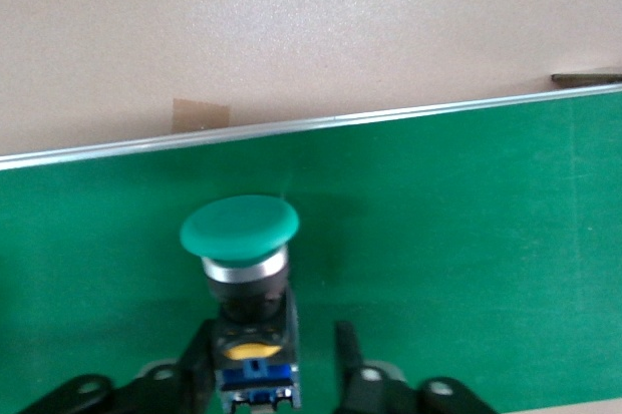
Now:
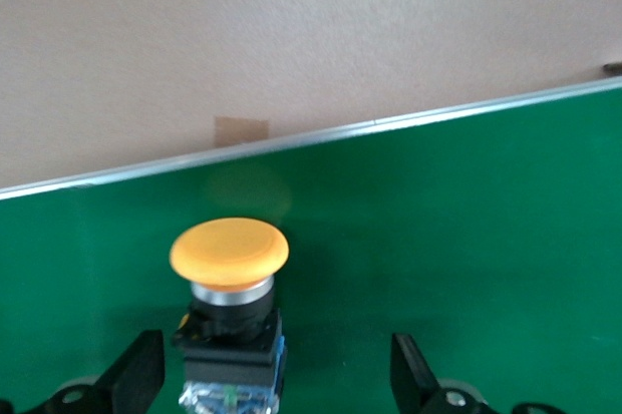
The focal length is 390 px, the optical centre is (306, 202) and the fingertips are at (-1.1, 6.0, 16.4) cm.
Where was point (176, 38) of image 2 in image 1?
[134, 13]
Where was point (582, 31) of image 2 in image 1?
[535, 41]
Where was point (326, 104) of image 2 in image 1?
[289, 94]
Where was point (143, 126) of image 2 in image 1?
[96, 103]
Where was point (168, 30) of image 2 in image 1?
[126, 4]
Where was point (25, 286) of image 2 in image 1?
out of view
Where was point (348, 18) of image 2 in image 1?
[315, 7]
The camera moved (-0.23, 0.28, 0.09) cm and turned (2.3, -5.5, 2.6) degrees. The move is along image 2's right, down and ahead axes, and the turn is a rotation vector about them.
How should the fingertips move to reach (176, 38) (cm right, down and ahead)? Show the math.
In image 1: (134, 13)
Lens distortion: small
With the camera's turn undone = (134, 13) rotated by (-2.3, 5.5, -2.6) degrees = (172, 45)
Disparity in y = 45 - 38 = 7 px, too small to triangulate
Depth by eye ≈ 19.4 cm
Right of the camera = (x - centre x) * depth / focal length = (176 - 306) * 19.4 / 390 = -6.5 cm
Down from the camera = (y - centre y) * depth / focal length = (38 - 202) * 19.4 / 390 = -8.2 cm
From the fingertips = (right, down, depth) - fingertips = (-6.5, -8.2, 19.4) - (-1.1, 6.0, 16.4) = (-5.4, -14.2, 3.0) cm
Would the fingertips close on that exact spot? no
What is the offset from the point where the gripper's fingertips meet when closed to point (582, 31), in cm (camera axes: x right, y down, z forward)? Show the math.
In image 1: (535, 41)
Lens distortion: small
With the camera's turn undone = (535, 41) rotated by (-2.3, 5.5, -2.6) degrees = (576, 38)
Disparity in y = 38 - 31 = 7 px, too small to triangulate
Depth by eye ≈ 18.8 cm
Right of the camera ≈ 13.5 cm
Down from the camera ≈ -8.4 cm
From the fingertips = (right, down, depth) - fingertips = (13.5, -8.4, 18.8) - (-1.1, 6.0, 16.4) = (14.6, -14.4, 2.4) cm
Would the fingertips close on that exact spot? no
